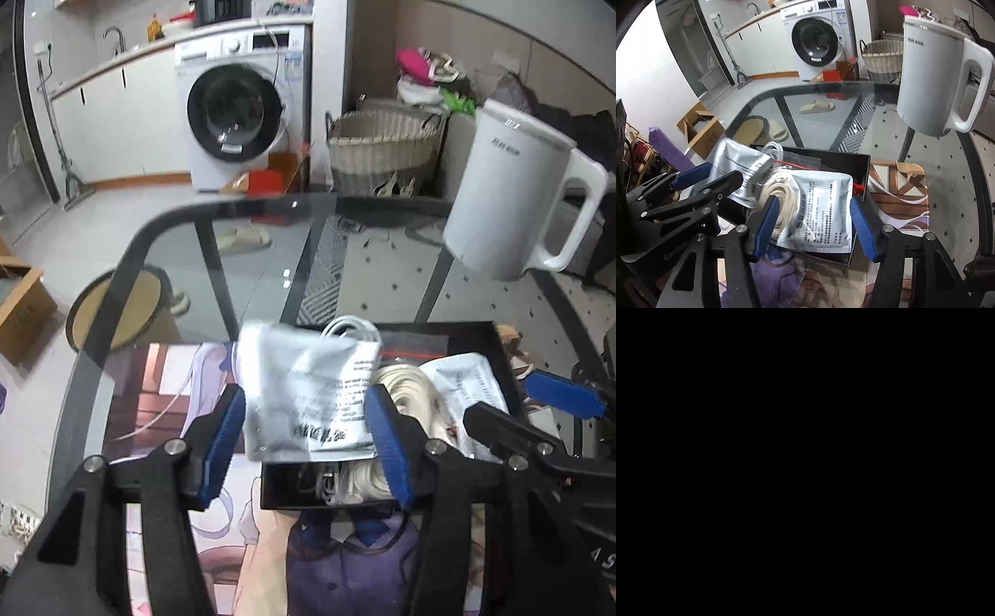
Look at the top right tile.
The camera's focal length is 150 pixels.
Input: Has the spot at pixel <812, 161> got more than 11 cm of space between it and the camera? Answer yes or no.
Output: Yes.
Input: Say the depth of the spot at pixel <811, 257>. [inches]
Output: Roughly 4.4 in.
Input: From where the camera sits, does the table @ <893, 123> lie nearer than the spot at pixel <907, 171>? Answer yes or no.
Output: No.
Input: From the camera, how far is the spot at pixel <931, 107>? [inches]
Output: Roughly 7.6 in.
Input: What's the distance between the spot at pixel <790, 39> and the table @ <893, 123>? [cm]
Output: Roughly 115.8 cm.
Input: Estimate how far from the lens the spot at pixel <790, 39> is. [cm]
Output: Roughly 110.4 cm.
